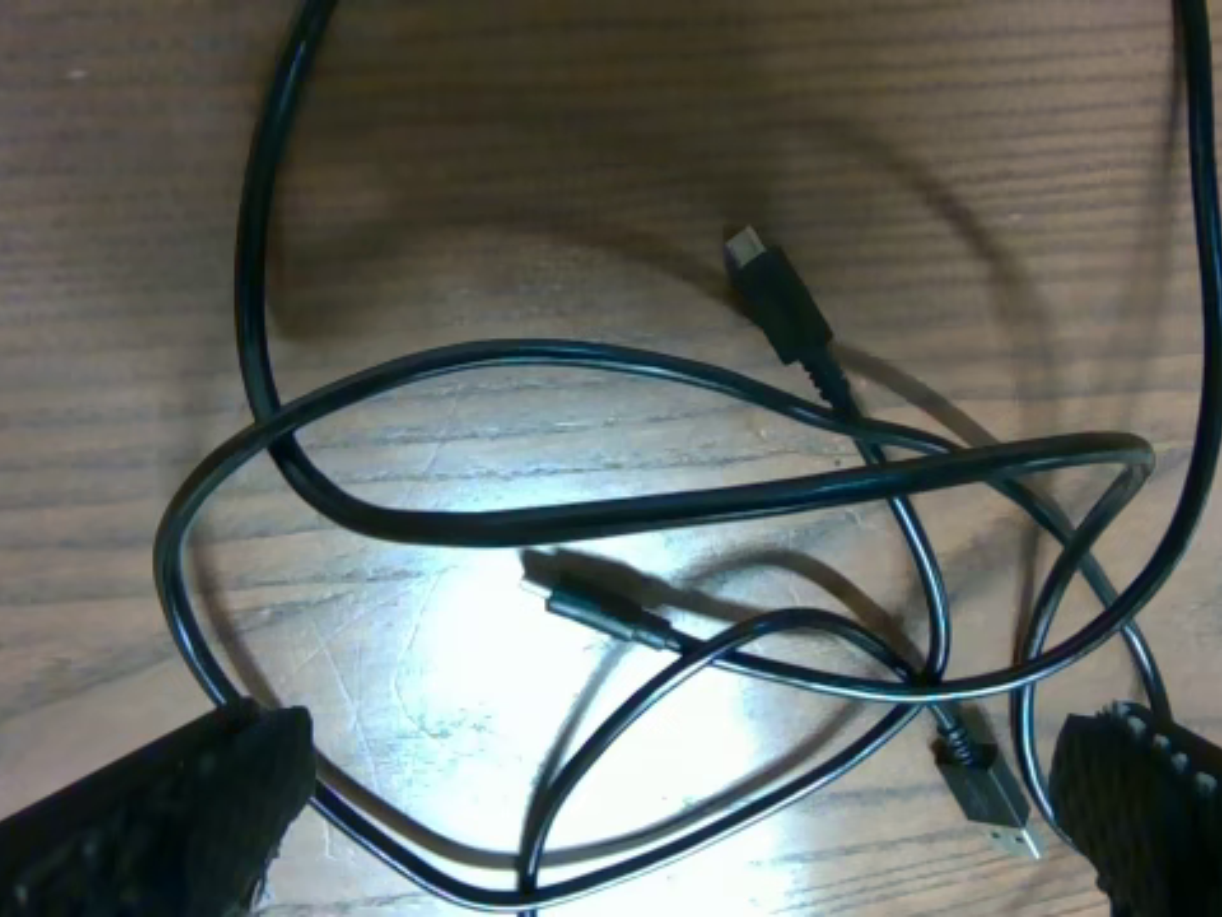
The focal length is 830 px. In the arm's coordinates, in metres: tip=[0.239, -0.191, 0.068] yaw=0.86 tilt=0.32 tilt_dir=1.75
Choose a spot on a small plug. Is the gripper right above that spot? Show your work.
Small plug: pixel (594, 607)
Going straight down, the gripper lands at: (606, 545)
Gap right in the image ≈ -0.003 m
Gap up in the image ≈ -0.012 m
Image right, in the arm's axes = (cos(yaw), sin(yaw)) = (cos(0.86), sin(0.86)) = (0.652, 0.758)
Image up, in the arm's axes = (-sin(yaw), cos(yaw)) = (-0.758, 0.652)
Move = gap right · image right + gap up · image up = -0.003 · (0.652, 0.758) + (-0.012) · (-0.758, 0.652) = (0.007, -0.010) m
Goal = tip + move = (0.239, -0.191) + (0.007, -0.010) = (0.246, -0.201) m
Length of the move = √(0.007² + (-0.010)²) = 0.012 m
Lined up (within 0.02 m)? 0.012 < 0.02, so yes
